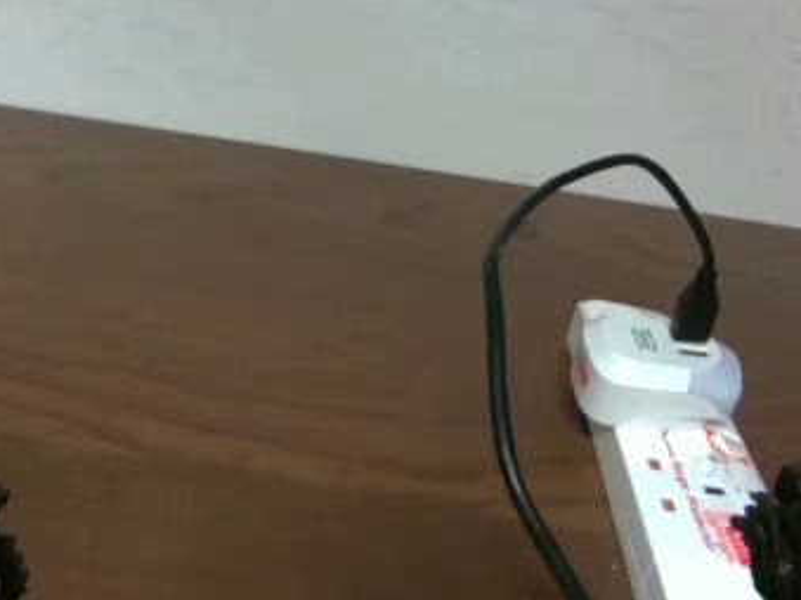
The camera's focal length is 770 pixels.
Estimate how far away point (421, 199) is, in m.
0.58
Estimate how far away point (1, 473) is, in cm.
30.8
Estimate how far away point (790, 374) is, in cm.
44.7
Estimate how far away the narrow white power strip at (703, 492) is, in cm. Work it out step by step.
Actual size ≈ 6.5 cm
Endpoints: (612, 511), (763, 481)
Apparent size = √((763 - 612)² + (511 - 481)²) = 154 px
Distance = focal length × actual size / apparent size = 770 × 6.5 / 154 = 32.5 cm
